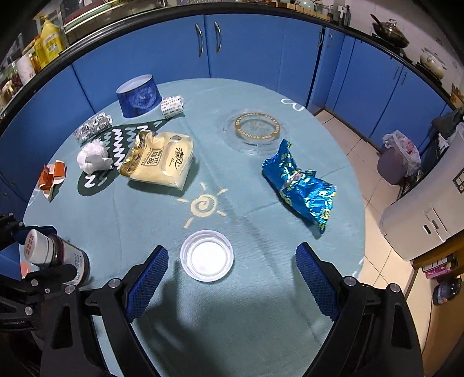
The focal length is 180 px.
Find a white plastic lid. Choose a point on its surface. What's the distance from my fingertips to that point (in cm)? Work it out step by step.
Where the fingertips would meet: pixel (233, 246), depth ≈ 12.9 cm
White plastic lid: pixel (206, 255), depth ≈ 13.2 cm
Forward = object depth - fingertip depth = 13.2 - 12.9 = 0.3 cm
Right of the fingertips ≈ -2.0 cm
Down from the fingertips ≈ 0.9 cm
Distance = √(forward² + right² + down²) = √(0.3² + (-2.0)² + 0.9²) = 2.2 cm
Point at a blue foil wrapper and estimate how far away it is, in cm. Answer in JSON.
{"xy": [302, 188], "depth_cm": 14.1}
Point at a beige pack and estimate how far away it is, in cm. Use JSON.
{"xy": [161, 159], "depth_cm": 16.1}
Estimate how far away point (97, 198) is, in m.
0.171
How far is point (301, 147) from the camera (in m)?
0.199
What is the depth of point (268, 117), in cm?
21.8
